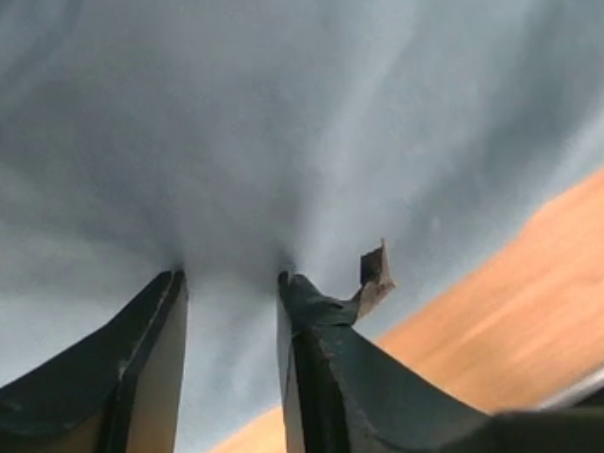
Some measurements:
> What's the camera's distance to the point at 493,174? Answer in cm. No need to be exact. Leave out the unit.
15
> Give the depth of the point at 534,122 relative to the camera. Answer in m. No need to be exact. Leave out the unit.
0.14
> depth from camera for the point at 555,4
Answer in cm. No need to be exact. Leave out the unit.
13
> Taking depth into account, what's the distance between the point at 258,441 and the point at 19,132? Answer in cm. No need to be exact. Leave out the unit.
14
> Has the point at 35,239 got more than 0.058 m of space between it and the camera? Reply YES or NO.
YES.
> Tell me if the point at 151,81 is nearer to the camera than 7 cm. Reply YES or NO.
NO.
